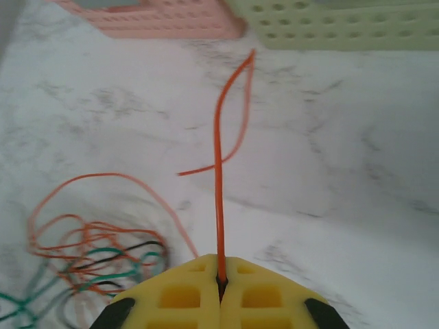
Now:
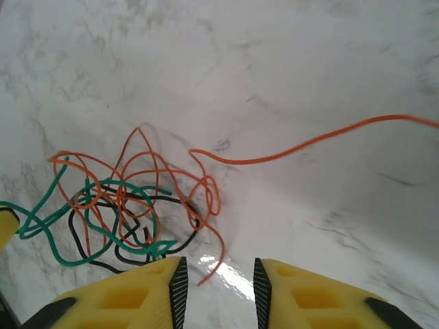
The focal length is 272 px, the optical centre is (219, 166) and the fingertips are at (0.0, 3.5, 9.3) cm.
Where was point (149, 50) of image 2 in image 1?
[120, 135]
